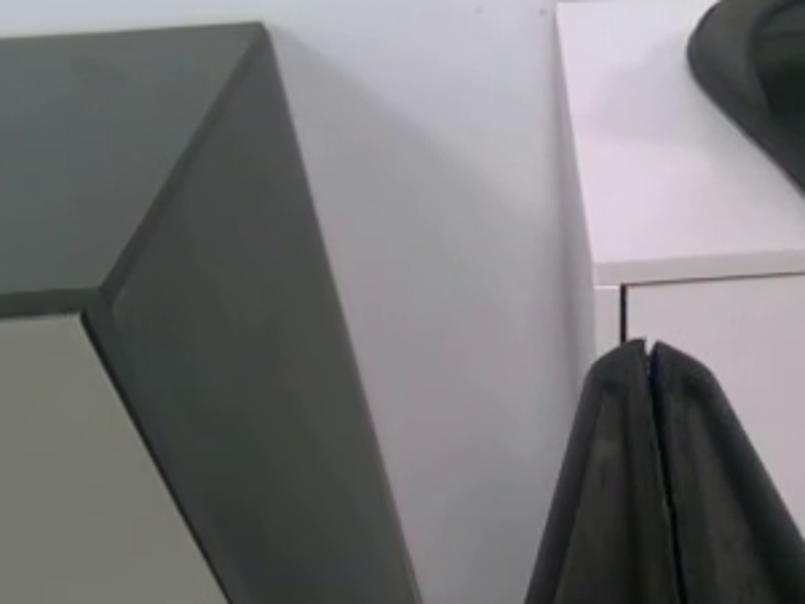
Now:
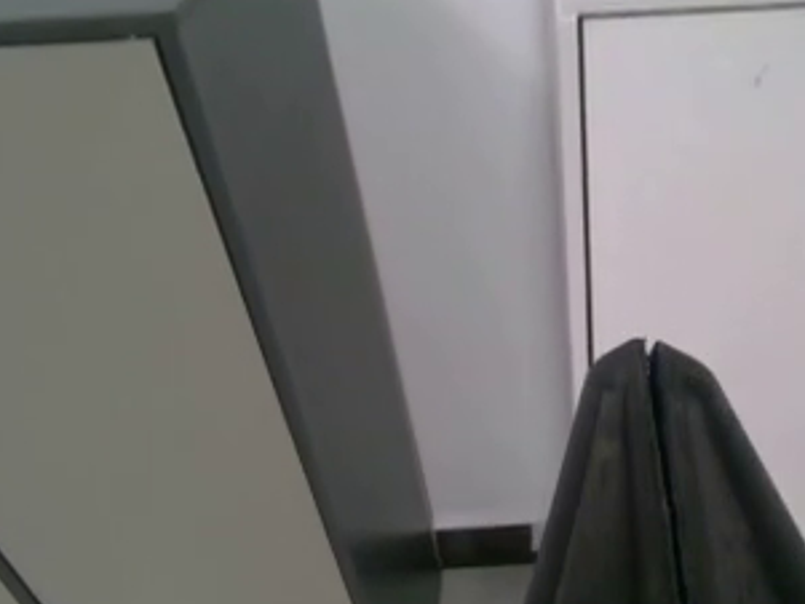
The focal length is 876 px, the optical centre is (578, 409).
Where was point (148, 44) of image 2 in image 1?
[74, 318]
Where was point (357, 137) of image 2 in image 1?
[345, 286]
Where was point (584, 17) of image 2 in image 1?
[628, 285]
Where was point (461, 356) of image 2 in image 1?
[464, 498]
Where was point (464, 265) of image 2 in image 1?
[466, 410]
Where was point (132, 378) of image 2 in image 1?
out of view
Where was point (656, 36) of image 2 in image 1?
[717, 302]
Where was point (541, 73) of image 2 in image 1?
[554, 218]
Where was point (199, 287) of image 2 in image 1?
[153, 552]
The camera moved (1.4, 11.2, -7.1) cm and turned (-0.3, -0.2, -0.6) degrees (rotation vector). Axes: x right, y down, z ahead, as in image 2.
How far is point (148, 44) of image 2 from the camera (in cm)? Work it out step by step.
Same point in image 1: (74, 318)
Lens distortion: small
With the camera's turn undone = (74, 318) rotated by (0.3, 0.2, 0.6) degrees = (79, 308)
Shift in y = 308 − 44 = 264 px
Pixels from centre = 308 − 409 = -101 px
Depth = (focal length × move down − pixels from centre × move ahead) ÷ shift = (876 × 11.2 − (-101) × (-7.1)) ÷ 264 = (9811.2 − 717.1) ÷ 264 = 9094.1 ÷ 264 = 34.4 cm
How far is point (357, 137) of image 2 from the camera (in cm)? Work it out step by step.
Same point in image 1: (345, 286)
Lens distortion: small
With the camera's turn undone = (345, 286) rotated by (0.3, 0.2, 0.6) degrees = (349, 279)
Shift in y = 279 − 137 = 142 px
Pixels from centre = 279 − 409 = -130 px
Depth = (focal length × move down − pixels from centre × move ahead) ÷ shift = (876 × 11.2 − (-130) × (-7.1)) ÷ 142 = (9811.2 − 923) ÷ 142 = 8888.2 ÷ 142 = 62.6 cm
